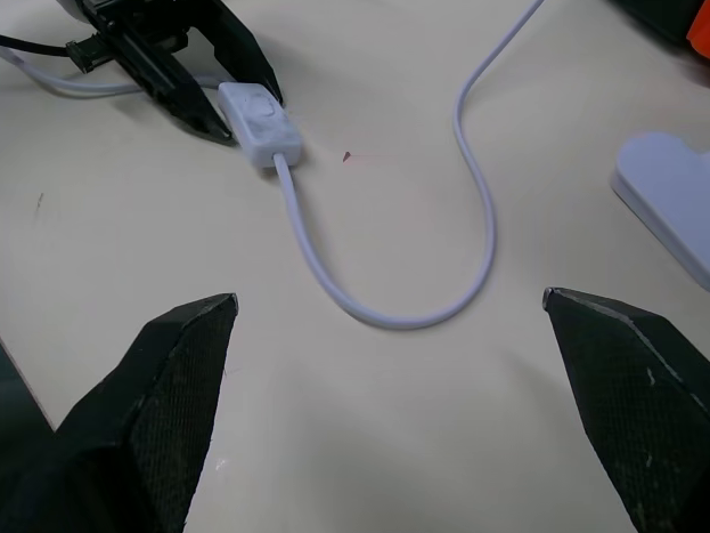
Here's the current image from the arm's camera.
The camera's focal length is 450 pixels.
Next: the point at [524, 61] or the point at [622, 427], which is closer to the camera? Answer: point at [622, 427]
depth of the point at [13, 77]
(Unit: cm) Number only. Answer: 25.7
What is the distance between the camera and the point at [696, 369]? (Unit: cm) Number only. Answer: 6.4
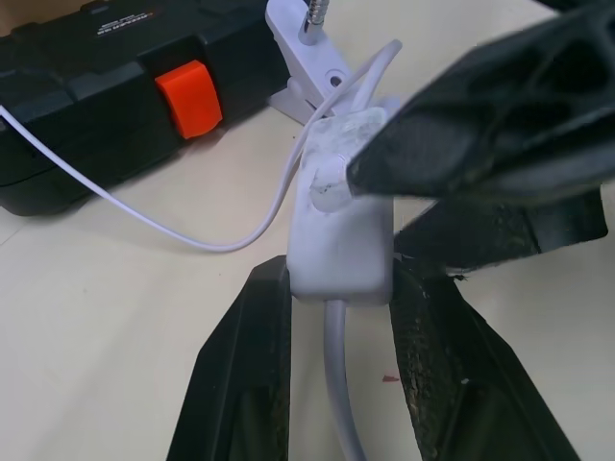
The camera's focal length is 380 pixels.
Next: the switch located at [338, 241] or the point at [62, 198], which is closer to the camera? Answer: switch located at [338, 241]
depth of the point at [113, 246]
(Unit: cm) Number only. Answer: 19.2
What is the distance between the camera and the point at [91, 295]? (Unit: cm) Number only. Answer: 17.5
